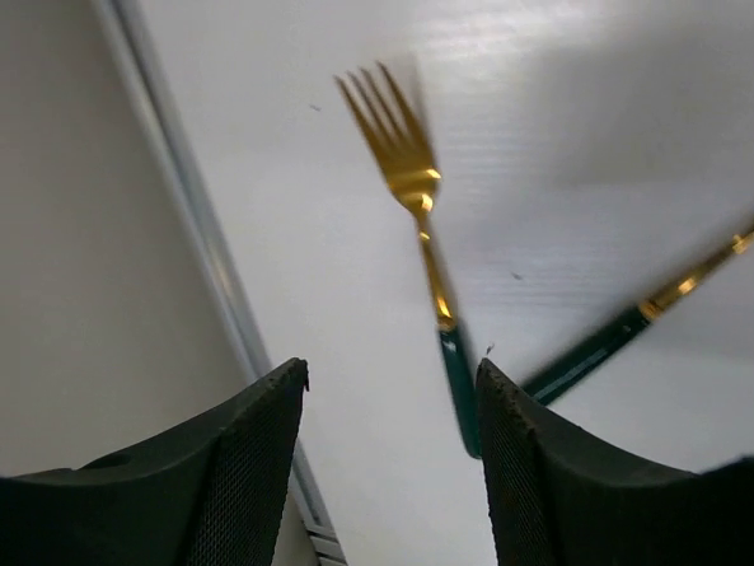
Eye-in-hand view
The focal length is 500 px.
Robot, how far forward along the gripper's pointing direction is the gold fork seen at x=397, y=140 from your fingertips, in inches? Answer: 3.5
